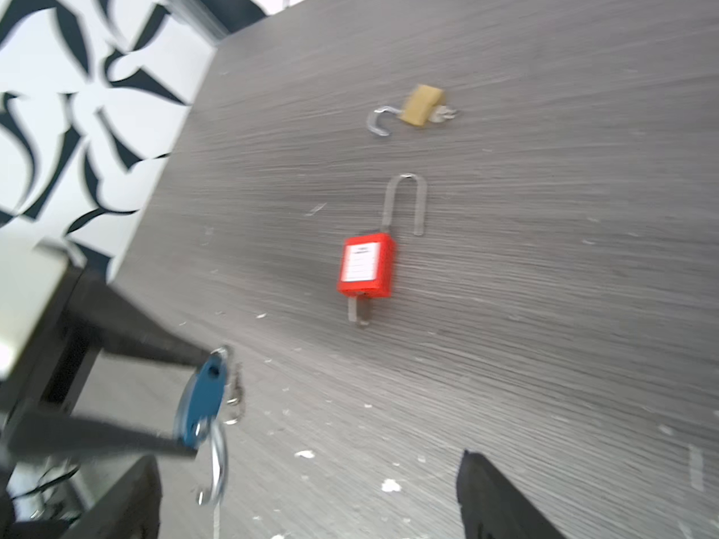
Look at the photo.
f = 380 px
Depth order question: does point (x=186, y=139) come after point (x=215, y=505) going away from the camera?
Yep
Say how far point (x=215, y=505) is from point (x=613, y=427).
Just about 30.3 cm.
Tell me which of point (x=240, y=444) and point (x=177, y=186) sits nearer to the lens.
The closer one is point (x=240, y=444).
